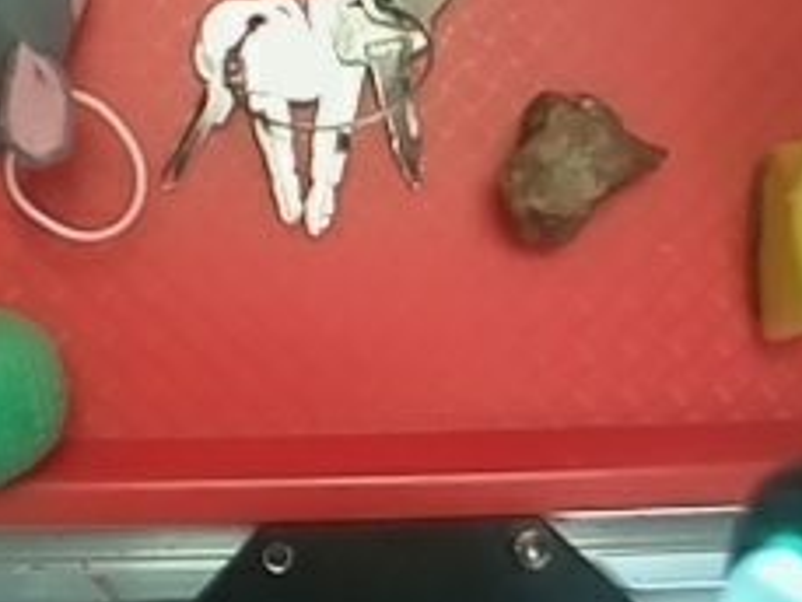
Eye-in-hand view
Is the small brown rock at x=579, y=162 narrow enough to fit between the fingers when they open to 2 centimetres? Nope.
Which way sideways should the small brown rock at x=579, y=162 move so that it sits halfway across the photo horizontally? Left.
